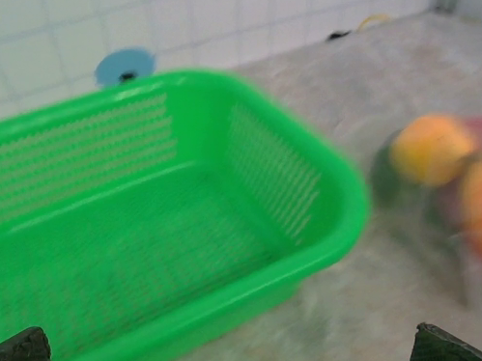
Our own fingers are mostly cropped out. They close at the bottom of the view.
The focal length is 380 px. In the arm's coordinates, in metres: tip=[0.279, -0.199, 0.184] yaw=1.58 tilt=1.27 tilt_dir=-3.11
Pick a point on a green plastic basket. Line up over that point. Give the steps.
Green plastic basket: pixel (207, 313)
Spot straight below the gripper: below the picture
Error right in the picture ≈ -0.015 m
Error up in the picture ≈ 0.057 m
Picture right, in the arm's axes = (cos(yaw), sin(yaw)) = (cos(1.58), sin(1.58)) = (-0.009, 1.000)
Picture up, in the arm's axes = (-sin(yaw), cos(yaw)) = (-1.000, -0.009)
Move = error right × picture right + error up × picture up = -0.015 × (-0.009, 1.000) + 0.057 × (-1.000, -0.009) = (-0.057, -0.016) m
New position = tip + move = (0.279, -0.199) + (-0.057, -0.016) = (0.222, -0.215) m
Distance to move = √((-0.057)² + (-0.016)²) = 0.059 m
Lined up to begin with (within 0.02 m)? 0.059 ≥ 0.02, so no
